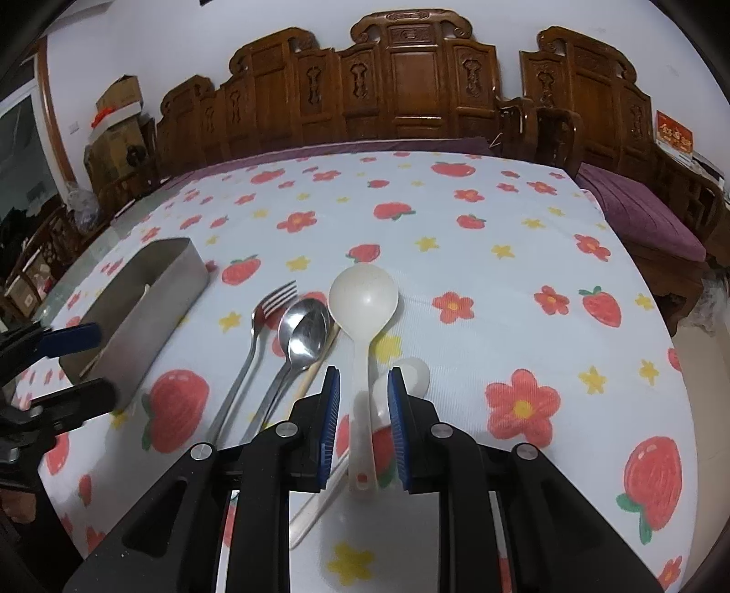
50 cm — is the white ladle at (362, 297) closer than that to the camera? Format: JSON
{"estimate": true}

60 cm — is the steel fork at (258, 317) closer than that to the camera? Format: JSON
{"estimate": true}

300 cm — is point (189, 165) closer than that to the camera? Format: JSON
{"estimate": true}

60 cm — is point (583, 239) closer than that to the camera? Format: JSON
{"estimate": true}

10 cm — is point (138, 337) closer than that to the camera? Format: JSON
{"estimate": false}

